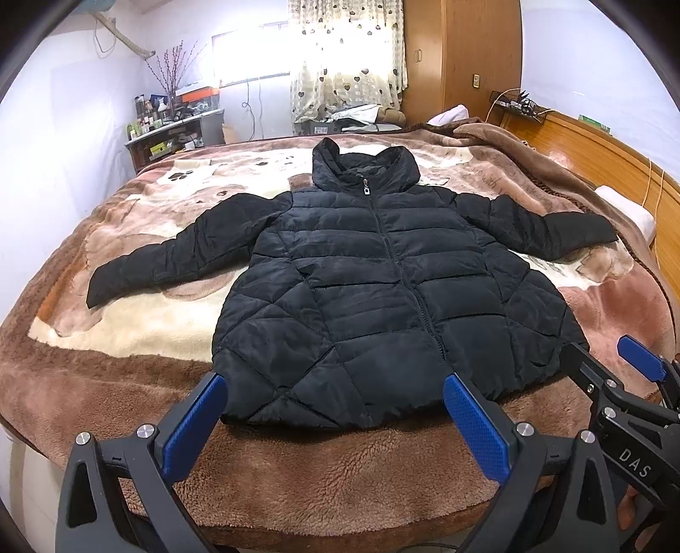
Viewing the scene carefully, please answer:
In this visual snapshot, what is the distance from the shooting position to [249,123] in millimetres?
1735

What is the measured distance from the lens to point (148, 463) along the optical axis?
0.05 metres

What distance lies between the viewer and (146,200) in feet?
2.27

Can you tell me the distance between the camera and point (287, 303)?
0.32 m

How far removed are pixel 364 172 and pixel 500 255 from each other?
41.0 centimetres

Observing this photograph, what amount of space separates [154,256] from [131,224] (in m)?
0.28

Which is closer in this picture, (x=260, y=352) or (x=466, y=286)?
(x=260, y=352)

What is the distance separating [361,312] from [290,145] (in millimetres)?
1081

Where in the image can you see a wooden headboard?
(604, 158)

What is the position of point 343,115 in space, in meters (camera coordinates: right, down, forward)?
(0.044, -1.340, 1.595)

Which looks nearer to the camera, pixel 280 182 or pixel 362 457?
pixel 362 457

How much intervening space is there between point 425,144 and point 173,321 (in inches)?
47.78

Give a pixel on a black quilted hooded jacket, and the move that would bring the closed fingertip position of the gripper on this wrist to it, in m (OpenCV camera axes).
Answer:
[374,289], offset (0.050, -0.046, 0.213)

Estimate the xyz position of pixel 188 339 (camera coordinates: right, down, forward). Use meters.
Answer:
(-0.207, 0.057, 0.323)

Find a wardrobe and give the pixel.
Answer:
[463, 55]

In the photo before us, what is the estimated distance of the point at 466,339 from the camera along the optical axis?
0.901ft

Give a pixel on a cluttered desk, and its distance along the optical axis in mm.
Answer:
[170, 132], 1438 mm

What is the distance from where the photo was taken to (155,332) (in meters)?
0.33

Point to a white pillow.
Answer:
[629, 213]

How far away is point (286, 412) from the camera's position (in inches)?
8.61

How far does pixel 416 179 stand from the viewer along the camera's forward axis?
59.9 centimetres

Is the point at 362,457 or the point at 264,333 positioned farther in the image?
the point at 264,333
